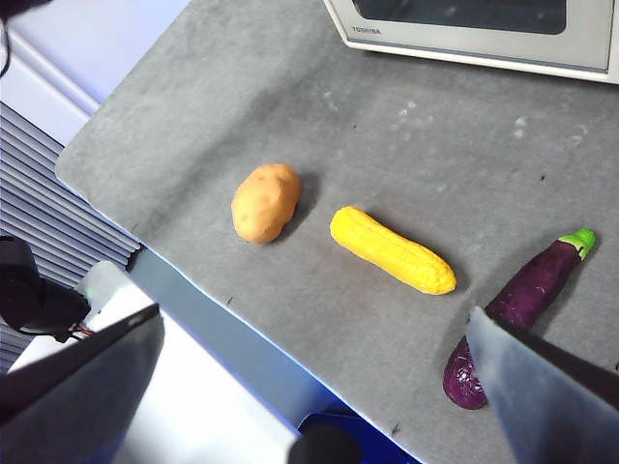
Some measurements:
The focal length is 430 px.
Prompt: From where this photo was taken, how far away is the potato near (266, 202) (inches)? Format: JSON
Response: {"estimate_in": 17.5}

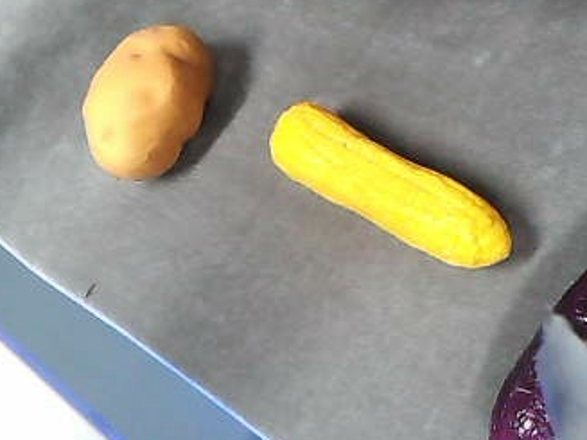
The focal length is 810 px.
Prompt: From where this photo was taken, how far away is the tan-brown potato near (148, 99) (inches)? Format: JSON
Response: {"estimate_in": 17.0}

